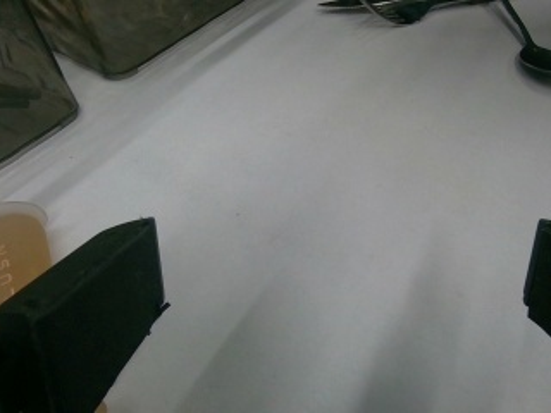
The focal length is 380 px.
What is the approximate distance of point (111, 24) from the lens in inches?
7.16

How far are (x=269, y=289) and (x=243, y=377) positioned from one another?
30 mm

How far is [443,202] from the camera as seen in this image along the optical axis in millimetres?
155

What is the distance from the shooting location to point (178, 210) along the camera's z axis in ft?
0.499

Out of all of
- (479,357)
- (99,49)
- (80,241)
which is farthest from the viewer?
(99,49)

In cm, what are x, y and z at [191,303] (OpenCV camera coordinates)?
(-2.8, 3.3, 12.9)

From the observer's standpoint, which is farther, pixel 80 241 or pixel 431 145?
pixel 431 145

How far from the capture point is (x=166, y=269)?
0.137 m

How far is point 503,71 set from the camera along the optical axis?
21.4 centimetres

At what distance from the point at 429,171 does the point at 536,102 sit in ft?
0.303

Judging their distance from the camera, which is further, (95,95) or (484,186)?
(95,95)

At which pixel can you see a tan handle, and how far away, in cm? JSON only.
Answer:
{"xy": [11, 258], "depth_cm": 12.3}

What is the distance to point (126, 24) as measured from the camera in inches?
7.37

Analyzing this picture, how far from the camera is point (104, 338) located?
0.065 meters

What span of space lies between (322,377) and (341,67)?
16.6 cm

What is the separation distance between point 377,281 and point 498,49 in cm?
19.3

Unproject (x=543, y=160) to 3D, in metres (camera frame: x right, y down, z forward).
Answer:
(0.130, -0.022, 0.170)

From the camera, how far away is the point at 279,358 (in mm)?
118
